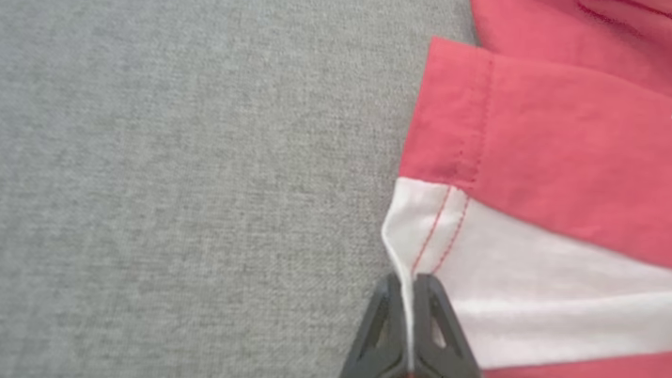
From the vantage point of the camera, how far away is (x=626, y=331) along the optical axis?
92 mm

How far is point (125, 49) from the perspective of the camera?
14.9 cm

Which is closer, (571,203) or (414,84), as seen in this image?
(571,203)

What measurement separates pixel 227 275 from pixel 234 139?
4.1 cm

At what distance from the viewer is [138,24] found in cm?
15.7

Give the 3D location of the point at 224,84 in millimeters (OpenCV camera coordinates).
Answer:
(-32, -30, 144)

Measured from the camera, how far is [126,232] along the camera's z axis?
10.8cm

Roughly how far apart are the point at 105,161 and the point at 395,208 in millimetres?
70

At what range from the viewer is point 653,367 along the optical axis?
0.090 metres

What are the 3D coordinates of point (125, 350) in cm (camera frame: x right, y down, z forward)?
(-4.1, 3.1, 9.2)

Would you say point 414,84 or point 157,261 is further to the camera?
point 414,84

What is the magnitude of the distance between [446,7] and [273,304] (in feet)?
0.502

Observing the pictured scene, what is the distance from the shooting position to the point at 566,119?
12.0cm

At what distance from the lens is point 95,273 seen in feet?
0.334

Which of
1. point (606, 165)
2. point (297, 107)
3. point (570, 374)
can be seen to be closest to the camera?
point (570, 374)

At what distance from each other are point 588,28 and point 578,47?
0.013 metres

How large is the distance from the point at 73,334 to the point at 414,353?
66 mm

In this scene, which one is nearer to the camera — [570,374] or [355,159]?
[570,374]

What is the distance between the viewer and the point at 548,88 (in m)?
0.125

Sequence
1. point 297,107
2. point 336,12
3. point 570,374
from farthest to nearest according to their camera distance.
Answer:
1. point 336,12
2. point 297,107
3. point 570,374

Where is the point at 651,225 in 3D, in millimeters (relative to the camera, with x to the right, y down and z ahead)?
(78, 8, 104)

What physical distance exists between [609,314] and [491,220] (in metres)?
0.034

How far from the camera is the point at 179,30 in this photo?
158mm
